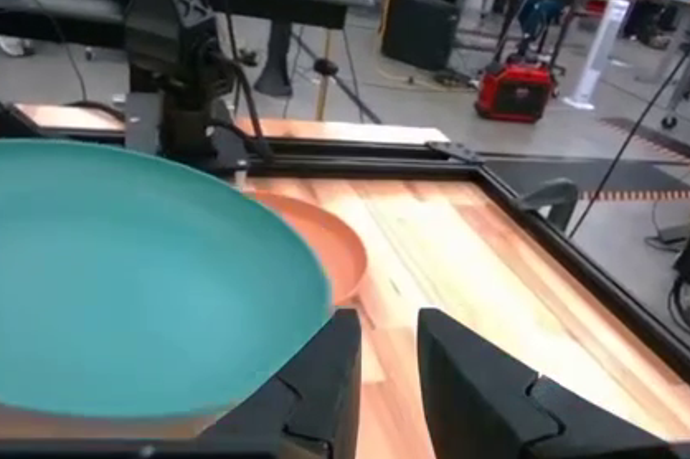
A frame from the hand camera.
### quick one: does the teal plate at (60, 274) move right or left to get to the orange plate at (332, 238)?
right

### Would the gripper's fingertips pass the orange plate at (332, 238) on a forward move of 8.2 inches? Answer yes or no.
no

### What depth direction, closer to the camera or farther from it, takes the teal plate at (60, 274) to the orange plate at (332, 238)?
farther

